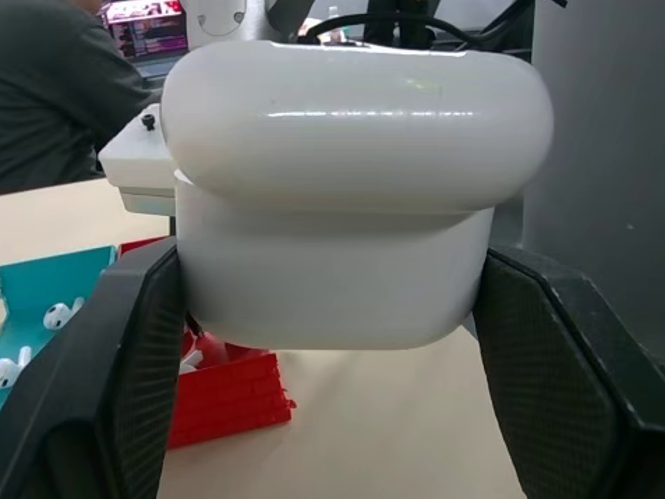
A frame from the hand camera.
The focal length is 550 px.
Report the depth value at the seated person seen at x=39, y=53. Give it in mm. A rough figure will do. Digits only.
848

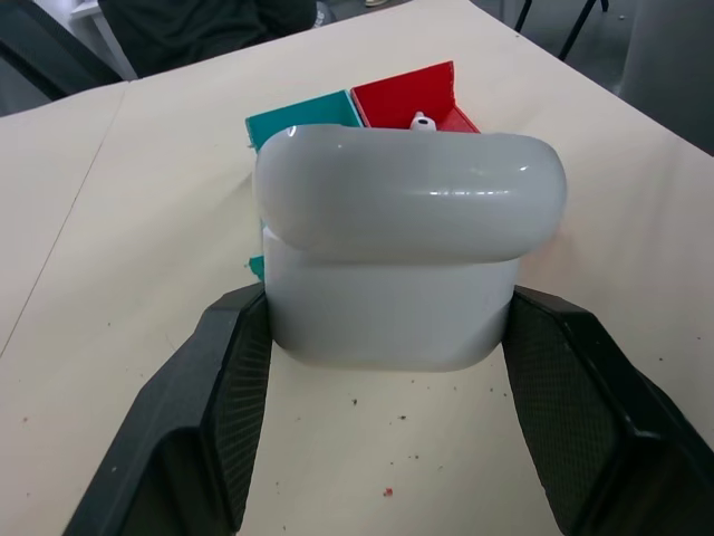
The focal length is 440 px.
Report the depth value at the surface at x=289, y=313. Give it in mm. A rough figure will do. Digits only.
89

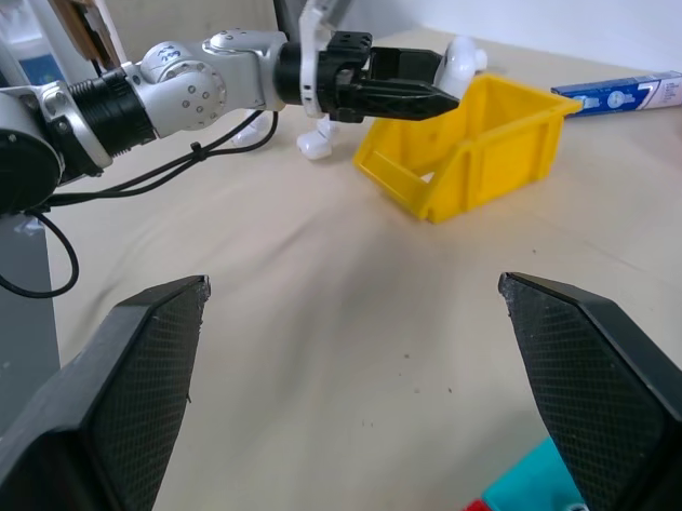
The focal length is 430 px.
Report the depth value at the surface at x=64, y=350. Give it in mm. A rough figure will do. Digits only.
323

